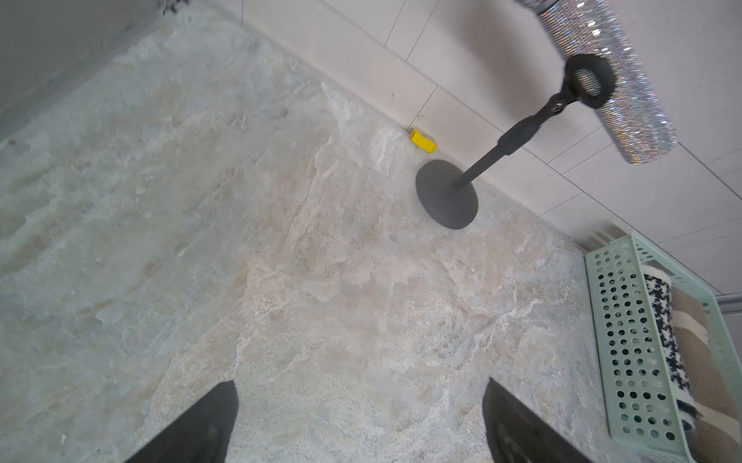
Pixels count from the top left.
### Ignoring left-right and up-down, how far ahead of the fingers along the gripper's pointing direction is the black round-based stand at 452,206?
30.2 cm forward.

### Left of the end effector or right of it, where's the black round-based stand at 452,206?
The black round-based stand at 452,206? right.

